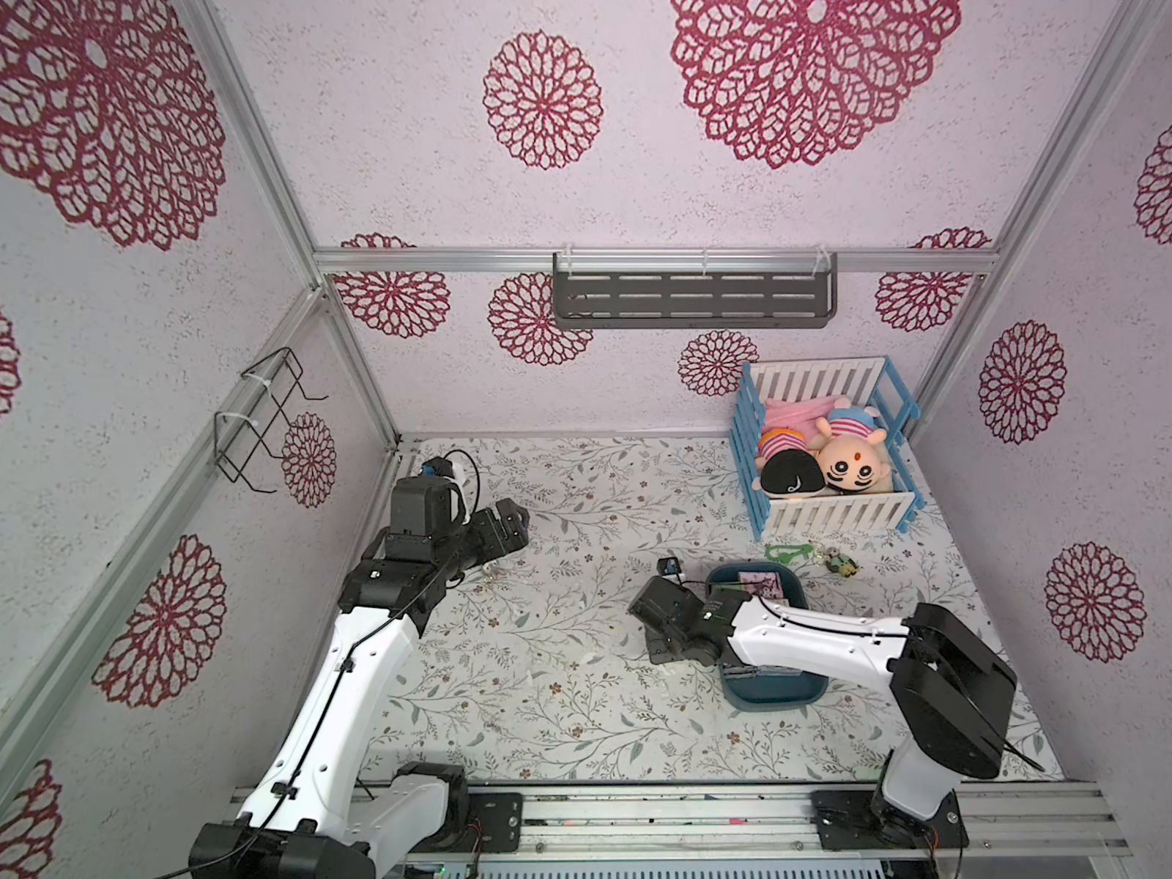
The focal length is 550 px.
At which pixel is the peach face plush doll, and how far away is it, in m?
(848, 442), 1.042 m
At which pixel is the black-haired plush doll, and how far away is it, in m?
(790, 469), 1.016 m
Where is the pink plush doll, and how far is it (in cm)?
(792, 422), 113.9 cm
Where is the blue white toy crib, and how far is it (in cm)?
(875, 381), 112.6 cm
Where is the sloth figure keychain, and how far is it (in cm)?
(843, 565), 100.9 cm
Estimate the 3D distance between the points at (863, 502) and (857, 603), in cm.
18.6
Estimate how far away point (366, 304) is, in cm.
102.8
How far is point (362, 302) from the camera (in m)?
1.03
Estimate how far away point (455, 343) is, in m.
1.10
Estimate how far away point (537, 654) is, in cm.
91.8
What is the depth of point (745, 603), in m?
0.62
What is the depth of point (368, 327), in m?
1.07
